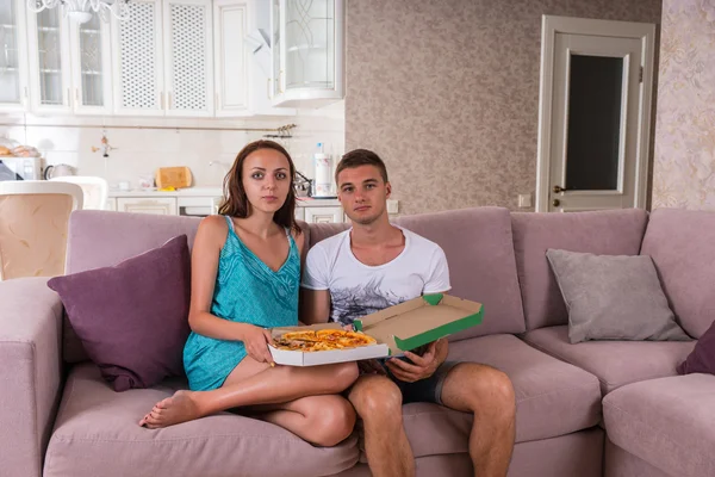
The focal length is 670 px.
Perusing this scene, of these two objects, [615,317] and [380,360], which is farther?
[615,317]

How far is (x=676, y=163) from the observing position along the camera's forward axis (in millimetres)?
2943

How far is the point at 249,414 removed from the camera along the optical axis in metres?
1.82

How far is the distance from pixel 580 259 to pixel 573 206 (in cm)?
233

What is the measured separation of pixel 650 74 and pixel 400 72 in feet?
6.15

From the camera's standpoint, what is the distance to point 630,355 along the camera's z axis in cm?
220

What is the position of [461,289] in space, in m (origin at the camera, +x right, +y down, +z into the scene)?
(0.38, 0.18, 2.44)

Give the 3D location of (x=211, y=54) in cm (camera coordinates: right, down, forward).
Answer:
(-119, -150, 546)

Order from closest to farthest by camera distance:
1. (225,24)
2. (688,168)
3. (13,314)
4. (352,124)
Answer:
1. (13,314)
2. (688,168)
3. (352,124)
4. (225,24)

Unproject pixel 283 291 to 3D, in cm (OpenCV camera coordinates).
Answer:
(-22, 16, 199)

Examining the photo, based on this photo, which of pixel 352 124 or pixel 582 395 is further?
pixel 352 124

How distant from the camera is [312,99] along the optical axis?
4.35 meters

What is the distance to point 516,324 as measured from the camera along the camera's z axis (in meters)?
2.51

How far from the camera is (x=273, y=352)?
5.23 feet

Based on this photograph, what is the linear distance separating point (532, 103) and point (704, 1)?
5.94 feet

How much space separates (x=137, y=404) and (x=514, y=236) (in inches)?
60.8

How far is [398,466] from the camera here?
1671 mm

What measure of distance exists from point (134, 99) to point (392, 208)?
2450 mm

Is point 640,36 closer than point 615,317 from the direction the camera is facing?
No

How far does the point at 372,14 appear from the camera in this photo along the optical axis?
13.7 ft

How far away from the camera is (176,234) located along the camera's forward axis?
220 cm

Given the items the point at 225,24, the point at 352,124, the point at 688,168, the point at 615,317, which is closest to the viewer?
the point at 615,317

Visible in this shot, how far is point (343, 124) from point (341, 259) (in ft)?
7.62
